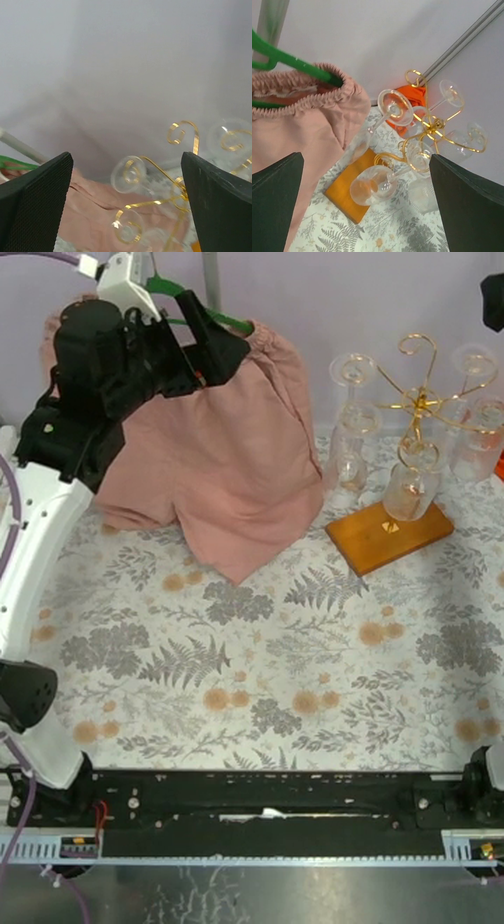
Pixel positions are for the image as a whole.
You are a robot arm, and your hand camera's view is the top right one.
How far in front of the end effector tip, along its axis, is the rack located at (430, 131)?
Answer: about 19.0 centimetres
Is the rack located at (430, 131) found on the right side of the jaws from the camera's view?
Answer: yes
